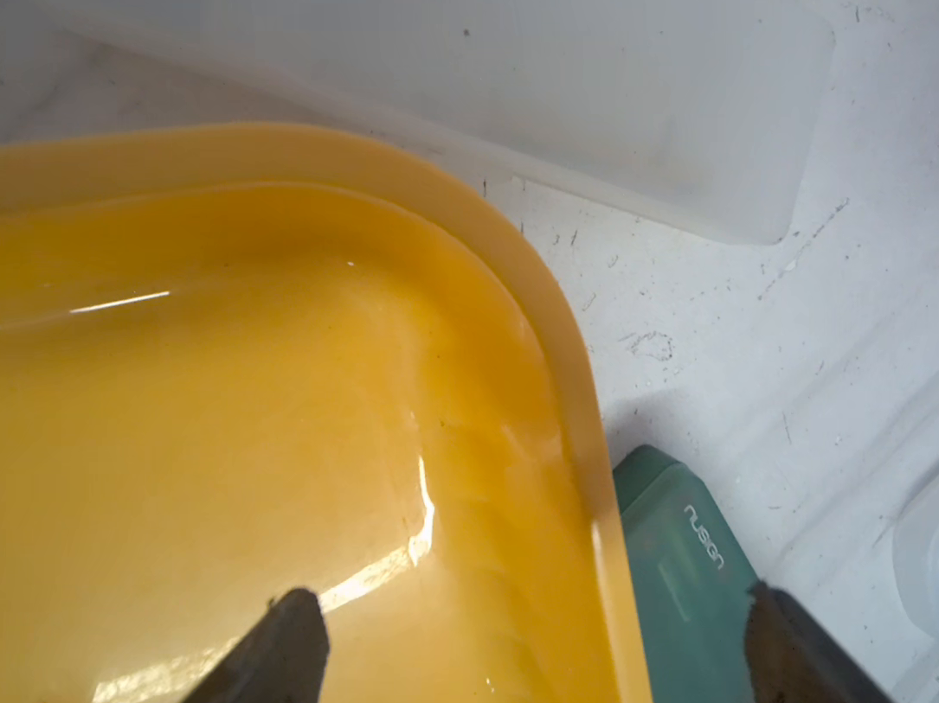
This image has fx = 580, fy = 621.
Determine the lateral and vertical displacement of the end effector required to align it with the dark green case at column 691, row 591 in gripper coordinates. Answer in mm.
The gripper should go 46 millimetres right and 77 millimetres down.
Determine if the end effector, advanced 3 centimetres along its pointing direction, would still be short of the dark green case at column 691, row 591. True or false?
true
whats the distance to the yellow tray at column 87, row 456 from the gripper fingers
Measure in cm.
About 11.5 centimetres from the yellow tray at column 87, row 456.
